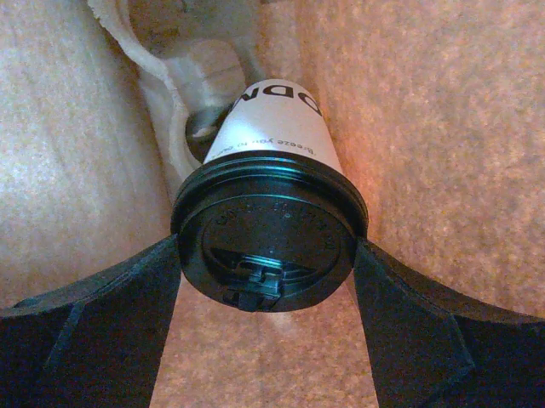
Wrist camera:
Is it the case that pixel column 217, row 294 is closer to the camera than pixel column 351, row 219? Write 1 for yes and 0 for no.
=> 0
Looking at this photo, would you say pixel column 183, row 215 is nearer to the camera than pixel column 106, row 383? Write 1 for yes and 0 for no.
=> 0
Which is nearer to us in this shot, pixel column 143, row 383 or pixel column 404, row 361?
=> pixel column 404, row 361
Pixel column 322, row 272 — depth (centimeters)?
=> 14.5 cm
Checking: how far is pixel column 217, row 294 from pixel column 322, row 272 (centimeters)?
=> 5.0 cm
